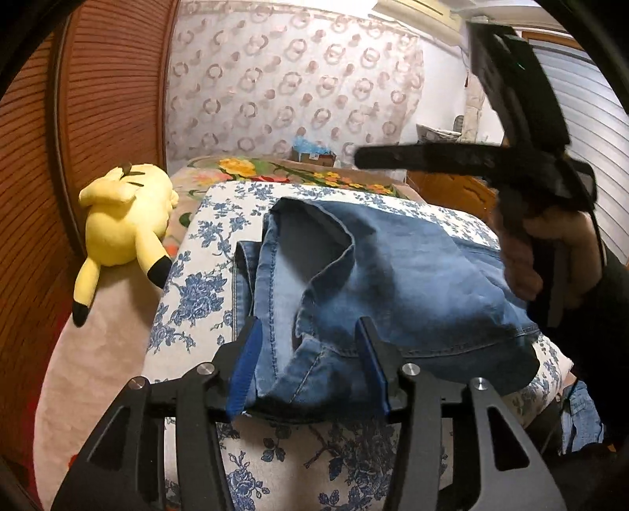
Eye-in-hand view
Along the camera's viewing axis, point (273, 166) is 125 centimetres out.
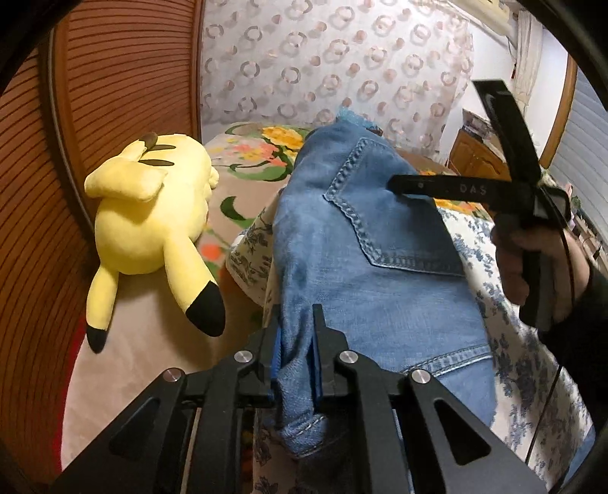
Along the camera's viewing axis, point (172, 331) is 34 centimetres out.
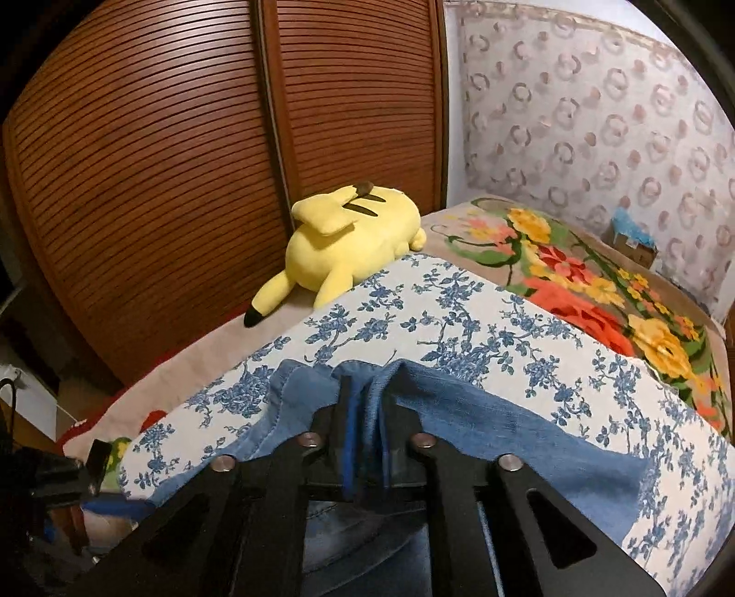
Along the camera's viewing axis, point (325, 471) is 8 centimetres out.
